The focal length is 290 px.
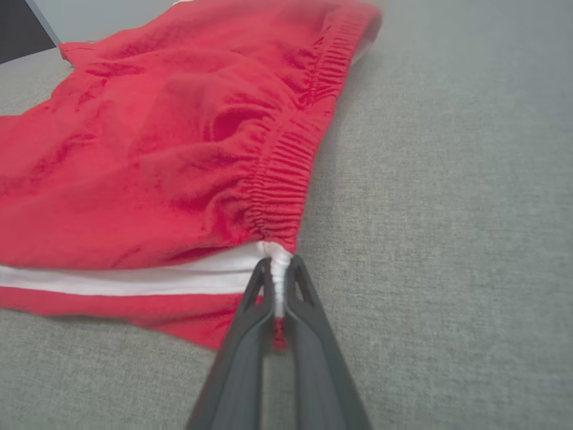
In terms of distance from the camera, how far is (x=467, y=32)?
182mm

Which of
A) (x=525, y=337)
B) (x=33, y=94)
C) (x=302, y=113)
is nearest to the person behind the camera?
(x=525, y=337)

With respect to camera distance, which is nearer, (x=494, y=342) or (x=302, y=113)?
(x=494, y=342)

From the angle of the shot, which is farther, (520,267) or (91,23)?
(91,23)

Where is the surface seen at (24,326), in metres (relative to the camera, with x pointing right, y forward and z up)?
(-0.118, 0.124, -0.050)

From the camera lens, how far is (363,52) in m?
0.176

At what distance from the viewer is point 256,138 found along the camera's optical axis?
0.386 ft

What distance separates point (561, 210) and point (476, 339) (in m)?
0.060

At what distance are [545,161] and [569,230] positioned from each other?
0.106 ft

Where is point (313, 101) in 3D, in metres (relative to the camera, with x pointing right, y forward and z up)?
(0.013, 0.146, 0.056)

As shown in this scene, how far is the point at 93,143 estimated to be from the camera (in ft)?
0.549

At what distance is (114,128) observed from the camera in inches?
6.44

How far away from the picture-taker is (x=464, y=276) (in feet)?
0.335

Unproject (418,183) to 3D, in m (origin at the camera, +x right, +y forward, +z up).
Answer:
(0.055, 0.126, 0.013)

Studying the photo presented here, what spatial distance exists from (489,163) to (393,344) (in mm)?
86

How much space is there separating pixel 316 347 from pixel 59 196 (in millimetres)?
145

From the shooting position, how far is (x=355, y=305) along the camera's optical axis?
4.09 inches

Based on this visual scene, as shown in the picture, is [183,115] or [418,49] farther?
[418,49]

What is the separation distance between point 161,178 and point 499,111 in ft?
0.513

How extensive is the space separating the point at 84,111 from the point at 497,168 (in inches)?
9.09

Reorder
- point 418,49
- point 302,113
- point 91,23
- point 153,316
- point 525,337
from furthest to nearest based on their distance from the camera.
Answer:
point 91,23, point 418,49, point 302,113, point 153,316, point 525,337

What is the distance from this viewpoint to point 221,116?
12.2 cm

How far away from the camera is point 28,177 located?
16.1 centimetres
